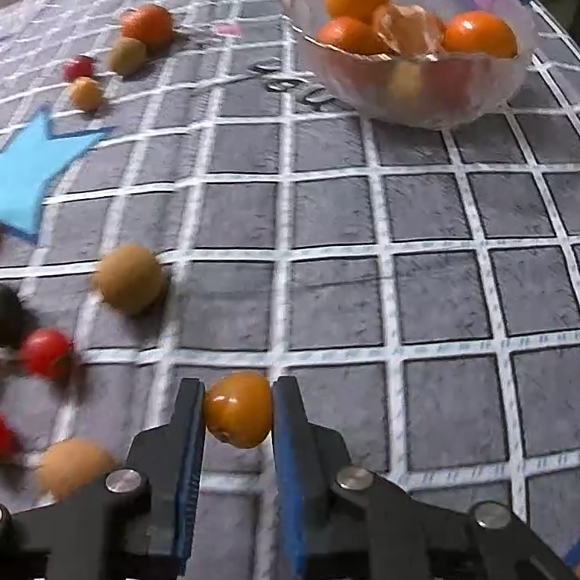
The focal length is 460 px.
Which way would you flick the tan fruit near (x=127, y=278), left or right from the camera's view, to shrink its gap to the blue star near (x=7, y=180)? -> left
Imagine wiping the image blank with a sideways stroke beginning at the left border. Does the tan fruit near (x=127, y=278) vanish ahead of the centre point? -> yes
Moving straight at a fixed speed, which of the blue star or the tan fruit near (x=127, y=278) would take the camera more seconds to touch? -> the blue star
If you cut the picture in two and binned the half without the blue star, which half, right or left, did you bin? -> right
